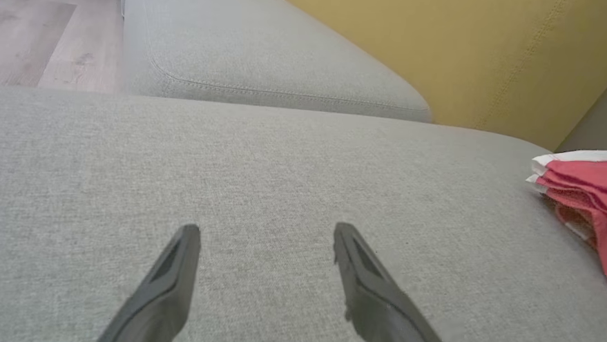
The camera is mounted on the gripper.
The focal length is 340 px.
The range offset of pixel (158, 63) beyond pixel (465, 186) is 0.193 meters.
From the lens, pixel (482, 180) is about 0.330 meters away.
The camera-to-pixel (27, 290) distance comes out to 0.114 meters.
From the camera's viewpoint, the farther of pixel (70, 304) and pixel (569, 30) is pixel (569, 30).
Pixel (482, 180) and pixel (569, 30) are 0.470 meters apart.
